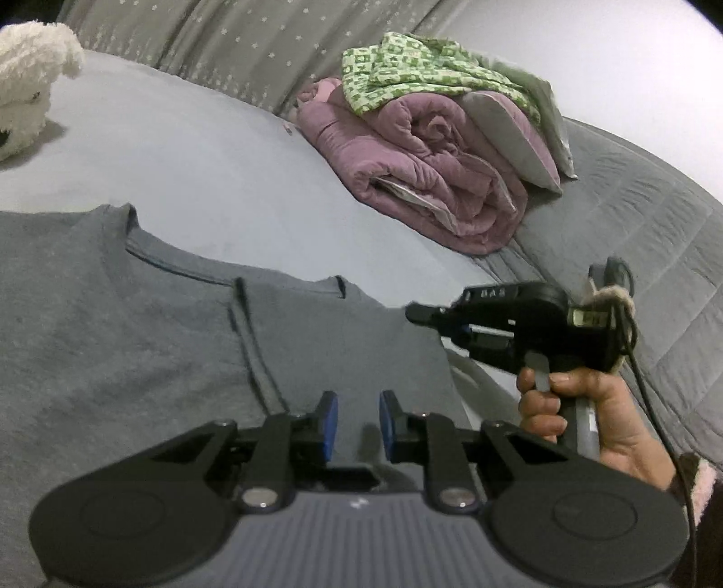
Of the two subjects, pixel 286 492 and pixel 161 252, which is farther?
pixel 161 252

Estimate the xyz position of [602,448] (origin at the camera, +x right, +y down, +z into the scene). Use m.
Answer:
(0.168, 0.089, 0.176)

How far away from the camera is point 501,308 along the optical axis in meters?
0.221

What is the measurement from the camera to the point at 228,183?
1.037ft

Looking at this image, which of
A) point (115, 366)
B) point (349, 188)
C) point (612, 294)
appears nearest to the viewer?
point (115, 366)

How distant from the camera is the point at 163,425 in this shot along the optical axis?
10.8 cm

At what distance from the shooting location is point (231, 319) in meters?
0.174

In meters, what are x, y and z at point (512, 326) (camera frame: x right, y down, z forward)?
(0.111, 0.005, 0.227)

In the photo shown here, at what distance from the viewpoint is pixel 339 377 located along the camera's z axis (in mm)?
177

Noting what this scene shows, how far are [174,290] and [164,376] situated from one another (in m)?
0.059

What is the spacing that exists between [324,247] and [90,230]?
23.1 cm

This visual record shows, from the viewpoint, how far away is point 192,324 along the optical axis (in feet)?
0.506

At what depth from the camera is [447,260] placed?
648 millimetres

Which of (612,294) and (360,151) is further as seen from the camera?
(360,151)

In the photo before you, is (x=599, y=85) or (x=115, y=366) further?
(x=599, y=85)

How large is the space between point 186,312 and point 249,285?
0.126 ft

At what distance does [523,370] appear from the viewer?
0.758ft

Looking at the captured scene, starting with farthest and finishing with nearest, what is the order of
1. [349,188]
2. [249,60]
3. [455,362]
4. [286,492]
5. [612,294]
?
1. [249,60]
2. [349,188]
3. [455,362]
4. [612,294]
5. [286,492]

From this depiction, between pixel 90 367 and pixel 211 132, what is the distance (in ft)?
1.526

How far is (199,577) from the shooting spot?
0.119ft

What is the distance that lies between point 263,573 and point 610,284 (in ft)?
0.842

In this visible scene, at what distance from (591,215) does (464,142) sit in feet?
1.328

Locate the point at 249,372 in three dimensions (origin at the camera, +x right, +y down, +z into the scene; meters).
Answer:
(-0.053, 0.026, 0.155)
